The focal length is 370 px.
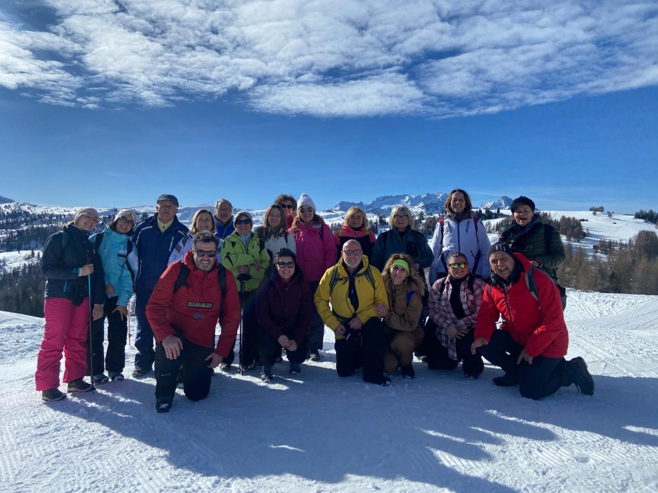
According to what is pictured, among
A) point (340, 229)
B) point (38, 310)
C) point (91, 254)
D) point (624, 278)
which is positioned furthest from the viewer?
point (624, 278)

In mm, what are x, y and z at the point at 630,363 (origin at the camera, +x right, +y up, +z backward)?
(4773, -1859, -5824)

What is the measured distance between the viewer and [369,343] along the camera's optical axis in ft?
16.8

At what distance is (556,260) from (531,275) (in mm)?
1013

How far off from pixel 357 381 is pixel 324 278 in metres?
1.52

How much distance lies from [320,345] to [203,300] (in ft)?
8.35

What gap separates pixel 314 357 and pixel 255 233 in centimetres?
235

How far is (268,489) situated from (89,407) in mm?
2802

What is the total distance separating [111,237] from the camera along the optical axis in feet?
17.5

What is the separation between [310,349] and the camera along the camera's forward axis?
21.1 feet

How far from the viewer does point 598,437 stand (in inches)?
142

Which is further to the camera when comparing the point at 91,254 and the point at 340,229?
the point at 340,229

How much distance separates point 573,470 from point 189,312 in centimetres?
423

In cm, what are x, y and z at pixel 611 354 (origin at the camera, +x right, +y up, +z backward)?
(502, -191, -654)

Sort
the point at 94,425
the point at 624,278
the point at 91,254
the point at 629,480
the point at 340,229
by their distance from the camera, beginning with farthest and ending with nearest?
the point at 624,278
the point at 340,229
the point at 91,254
the point at 94,425
the point at 629,480

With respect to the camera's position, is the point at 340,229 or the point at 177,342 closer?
the point at 177,342

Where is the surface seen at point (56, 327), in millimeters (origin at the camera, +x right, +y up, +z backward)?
(-3504, -1044, -4719)

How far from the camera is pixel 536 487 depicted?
2895 mm

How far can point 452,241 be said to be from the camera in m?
5.95

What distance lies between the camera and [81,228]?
5.00 meters

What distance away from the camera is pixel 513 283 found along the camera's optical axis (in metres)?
4.65

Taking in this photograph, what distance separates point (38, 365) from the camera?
4617 millimetres
